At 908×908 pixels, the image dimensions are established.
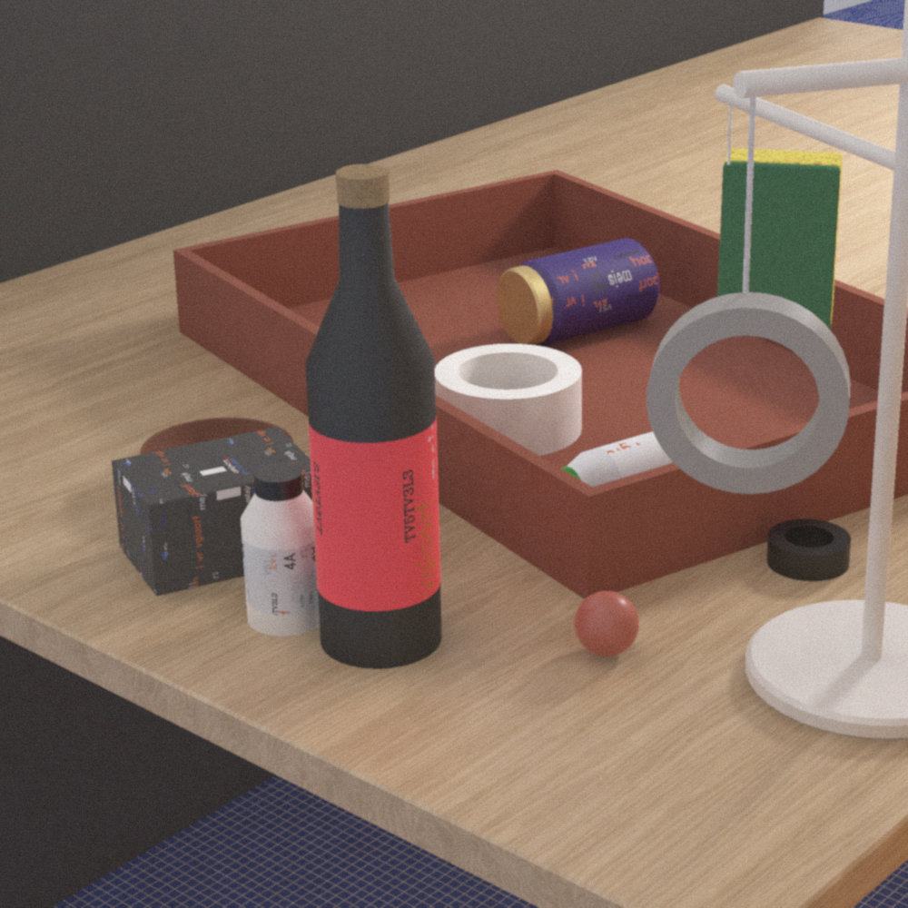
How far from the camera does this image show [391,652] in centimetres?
125.4

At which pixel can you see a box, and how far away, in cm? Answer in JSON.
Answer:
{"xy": [194, 506], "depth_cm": 133.7}

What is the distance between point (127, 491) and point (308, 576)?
0.154 meters

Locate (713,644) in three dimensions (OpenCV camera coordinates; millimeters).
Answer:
(160, 117, 1278)

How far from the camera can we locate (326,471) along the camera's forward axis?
1216 millimetres

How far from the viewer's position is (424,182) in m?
2.186

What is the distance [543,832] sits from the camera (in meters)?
1.098

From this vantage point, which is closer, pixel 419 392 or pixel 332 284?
pixel 419 392

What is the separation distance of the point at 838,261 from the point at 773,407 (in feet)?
1.201

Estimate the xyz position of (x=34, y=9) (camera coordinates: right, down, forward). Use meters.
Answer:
(-0.379, -0.401, 1.869)

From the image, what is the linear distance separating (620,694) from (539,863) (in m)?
0.175

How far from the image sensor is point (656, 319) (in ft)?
5.874

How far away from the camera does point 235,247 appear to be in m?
1.785

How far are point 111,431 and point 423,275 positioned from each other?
0.412 m

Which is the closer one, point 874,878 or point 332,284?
point 874,878

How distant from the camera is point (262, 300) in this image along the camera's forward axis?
1.644m

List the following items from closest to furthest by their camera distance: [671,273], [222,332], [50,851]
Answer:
[222,332], [671,273], [50,851]

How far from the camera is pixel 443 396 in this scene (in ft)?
5.053
